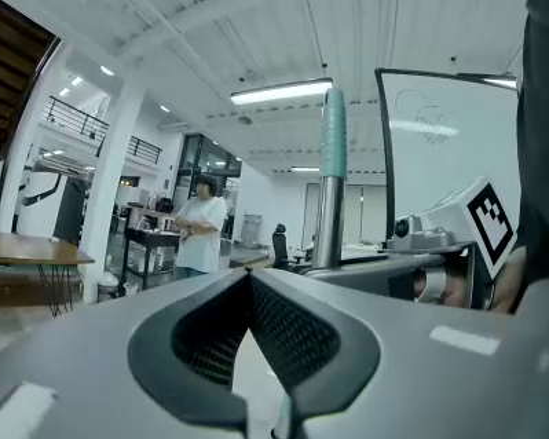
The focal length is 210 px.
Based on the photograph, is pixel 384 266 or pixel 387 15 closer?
pixel 384 266

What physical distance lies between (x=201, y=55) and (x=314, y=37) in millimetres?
1230

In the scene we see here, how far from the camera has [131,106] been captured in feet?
5.81

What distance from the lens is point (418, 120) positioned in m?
0.53

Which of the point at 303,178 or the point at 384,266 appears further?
the point at 303,178

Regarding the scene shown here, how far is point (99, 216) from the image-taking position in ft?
5.69

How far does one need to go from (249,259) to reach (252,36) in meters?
4.77

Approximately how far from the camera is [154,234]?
2.19 meters

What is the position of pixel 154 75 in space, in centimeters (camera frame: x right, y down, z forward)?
(-151.6, -179.4, 192.8)

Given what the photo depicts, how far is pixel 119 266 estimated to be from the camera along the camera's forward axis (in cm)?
234.3

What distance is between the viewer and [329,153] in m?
0.17

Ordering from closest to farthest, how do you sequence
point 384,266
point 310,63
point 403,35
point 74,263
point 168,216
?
point 384,266 → point 74,263 → point 403,35 → point 310,63 → point 168,216

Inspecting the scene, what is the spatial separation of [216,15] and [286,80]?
1.21m

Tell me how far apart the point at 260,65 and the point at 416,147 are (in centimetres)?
205.5

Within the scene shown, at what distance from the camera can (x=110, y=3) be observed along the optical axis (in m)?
0.82

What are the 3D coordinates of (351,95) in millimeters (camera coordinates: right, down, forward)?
(1043, -1527, 2297)

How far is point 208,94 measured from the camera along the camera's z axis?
245.8 centimetres

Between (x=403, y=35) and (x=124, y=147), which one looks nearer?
(x=403, y=35)

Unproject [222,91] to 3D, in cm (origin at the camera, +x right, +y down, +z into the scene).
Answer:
(-68.0, -170.3, 235.2)

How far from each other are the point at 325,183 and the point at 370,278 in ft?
0.26

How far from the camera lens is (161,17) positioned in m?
0.96

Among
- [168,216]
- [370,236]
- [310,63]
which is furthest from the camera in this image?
[370,236]

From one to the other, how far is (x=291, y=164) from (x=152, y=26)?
12.425 ft
